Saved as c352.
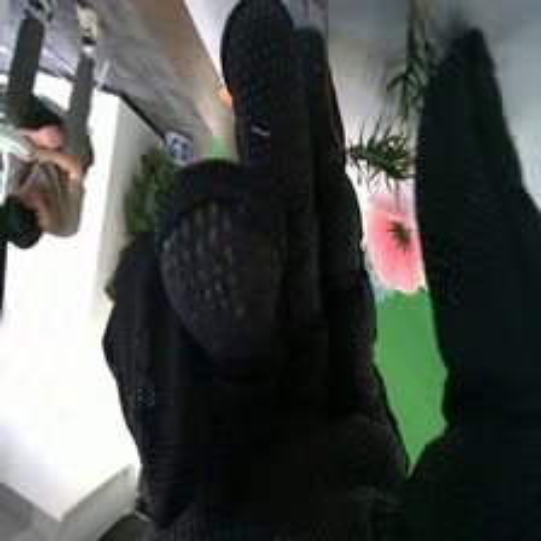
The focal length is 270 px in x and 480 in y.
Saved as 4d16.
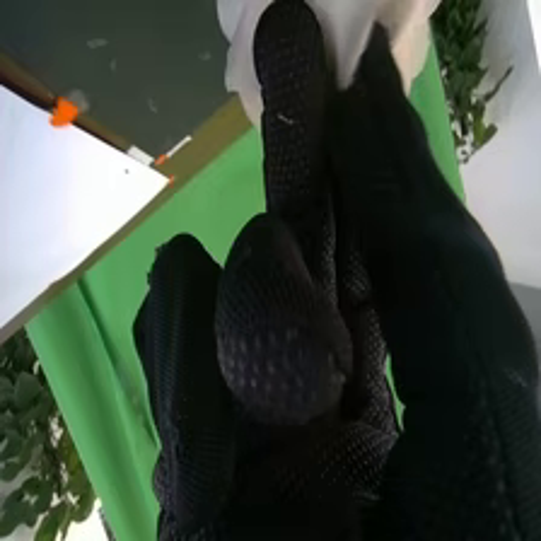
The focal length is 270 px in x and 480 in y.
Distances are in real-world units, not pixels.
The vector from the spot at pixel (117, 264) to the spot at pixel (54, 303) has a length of 0.27 metres.
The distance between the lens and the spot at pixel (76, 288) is 1.20 metres.
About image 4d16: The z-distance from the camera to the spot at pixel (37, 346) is 1.15 metres.
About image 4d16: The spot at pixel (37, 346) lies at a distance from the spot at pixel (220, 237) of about 0.82 metres.
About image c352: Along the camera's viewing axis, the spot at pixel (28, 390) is 2.50 metres out.
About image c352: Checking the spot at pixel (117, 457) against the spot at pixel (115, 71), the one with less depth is the spot at pixel (115, 71).
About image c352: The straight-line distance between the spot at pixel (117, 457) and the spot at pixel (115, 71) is 2.27 metres.
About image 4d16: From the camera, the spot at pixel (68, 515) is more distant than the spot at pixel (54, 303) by 1.20 metres.
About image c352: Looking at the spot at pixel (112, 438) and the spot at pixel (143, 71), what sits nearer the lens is the spot at pixel (143, 71).
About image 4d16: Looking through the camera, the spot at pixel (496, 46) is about 2.25 metres away.
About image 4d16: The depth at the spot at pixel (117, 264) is 1.21 metres.
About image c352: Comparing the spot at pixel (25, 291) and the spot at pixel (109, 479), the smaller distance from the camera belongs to the spot at pixel (25, 291).
